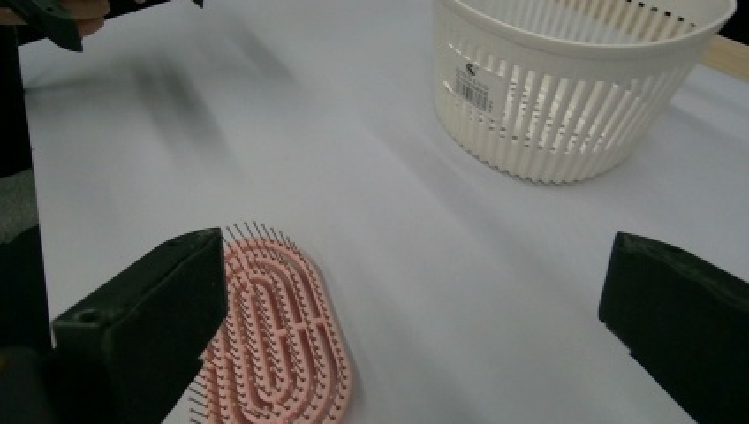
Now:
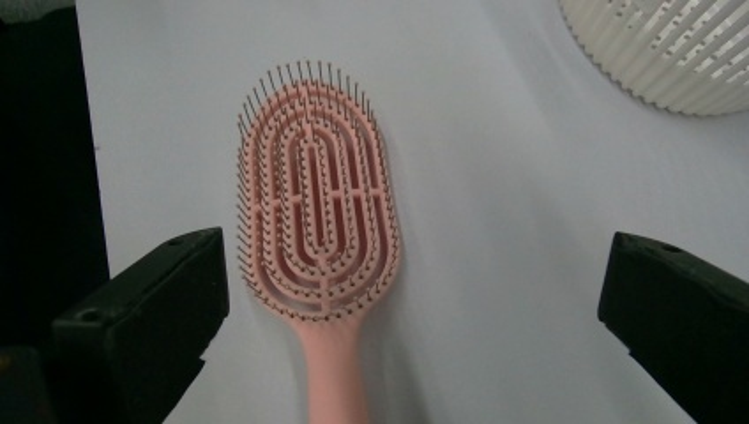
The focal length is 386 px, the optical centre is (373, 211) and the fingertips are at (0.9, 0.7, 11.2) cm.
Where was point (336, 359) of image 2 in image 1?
out of view
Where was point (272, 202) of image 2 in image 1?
[224, 354]
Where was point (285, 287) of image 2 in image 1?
out of view
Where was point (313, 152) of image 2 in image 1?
[255, 300]
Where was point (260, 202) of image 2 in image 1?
[213, 359]
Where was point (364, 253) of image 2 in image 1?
[315, 383]
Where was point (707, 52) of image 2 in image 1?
[569, 132]
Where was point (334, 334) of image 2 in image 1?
out of view
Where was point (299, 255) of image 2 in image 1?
[253, 401]
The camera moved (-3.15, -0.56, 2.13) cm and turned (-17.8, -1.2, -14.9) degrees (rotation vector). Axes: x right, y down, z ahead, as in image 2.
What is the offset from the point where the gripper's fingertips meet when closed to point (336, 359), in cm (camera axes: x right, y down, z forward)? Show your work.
Same point in image 1: out of view, so can't triangulate
Estimated depth ≈ 15.0 cm
Right of the camera = (x − centre x) × depth / focal length = (336 − 373) × 15.0 / 386 = -1.4 cm
Down from the camera = (y − centre y) × depth / focal length = (359 − 211) × 15.0 / 386 = 5.8 cm
Offset = (right, down, depth) − fingertips = (-1.4, 5.8, 15.0) − (0.9, 0.7, 11.2) = (-2.3, 5.1, 3.8) cm
Would the fingertips close on that exact spot? no
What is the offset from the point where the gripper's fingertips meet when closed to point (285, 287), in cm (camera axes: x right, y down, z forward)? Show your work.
Same point in image 1: out of view, so can't triangulate
Estimated depth ≈ 16.4 cm
Right of the camera = (x − centre x) × depth / focal length = (285 − 373) × 16.4 / 386 = -3.7 cm
Down from the camera = (y − centre y) × depth / focal length = (287 − 211) × 16.4 / 386 = 3.2 cm
Offset = (right, down, depth) − fingertips = (-3.7, 3.2, 16.4) − (0.9, 0.7, 11.2) = (-4.6, 2.5, 5.2) cm
Would the fingertips close on that exact spot? no
